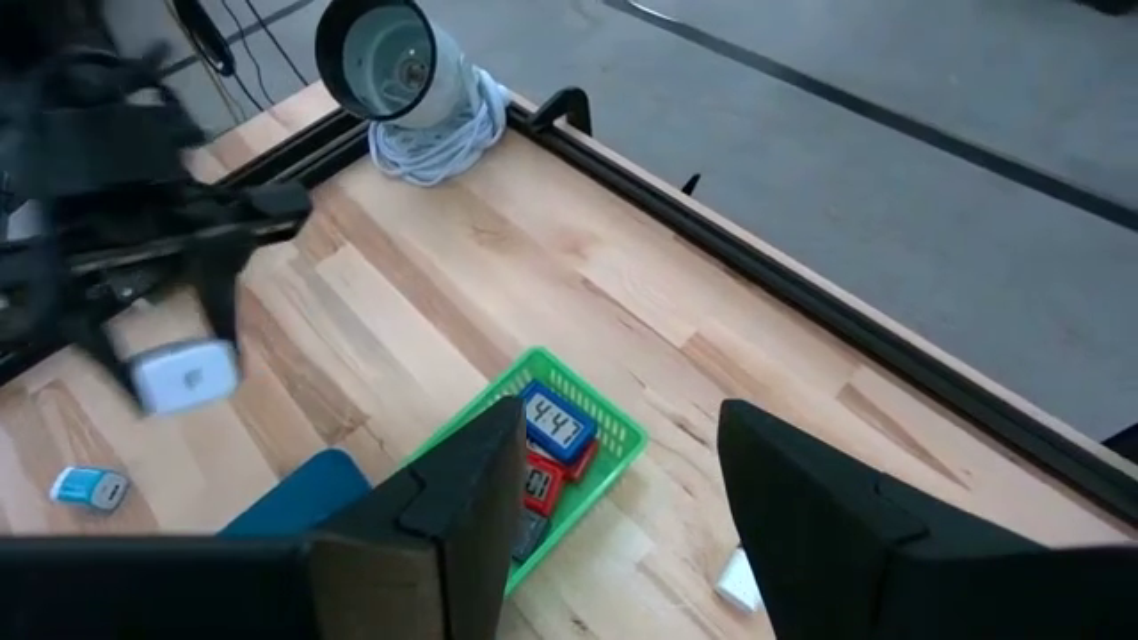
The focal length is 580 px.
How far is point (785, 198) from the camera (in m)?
1.769
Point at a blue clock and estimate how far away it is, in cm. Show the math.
Location: (559, 427)
Edges: (522, 397), (583, 448)
Size in pixels = sqrt((583 - 522)**2 + (448 - 397)**2) = 80 px
Physical size ~ 6.1 cm
Depth = focal length * physical size / size in pixels = 580 * 6.1 / 80 = 44.2 cm
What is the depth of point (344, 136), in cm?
67.2
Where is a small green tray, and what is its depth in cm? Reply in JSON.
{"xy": [623, 436], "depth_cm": 40.6}
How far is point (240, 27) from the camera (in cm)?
255.7
